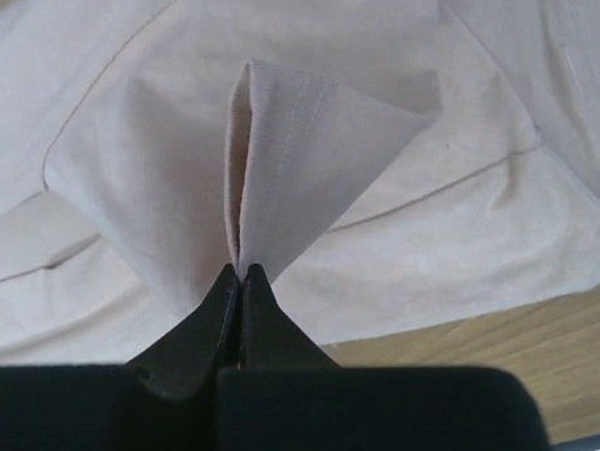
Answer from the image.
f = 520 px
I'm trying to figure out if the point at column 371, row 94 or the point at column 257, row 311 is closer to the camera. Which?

The point at column 257, row 311

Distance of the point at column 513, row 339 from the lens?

Approximately 299 mm

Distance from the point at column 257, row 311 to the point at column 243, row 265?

Approximately 33 mm

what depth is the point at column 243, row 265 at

Approximately 139 mm

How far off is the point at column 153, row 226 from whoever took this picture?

Approximately 265 mm

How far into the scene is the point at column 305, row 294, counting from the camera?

Approximately 298 mm

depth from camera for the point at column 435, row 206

Approximately 265 mm

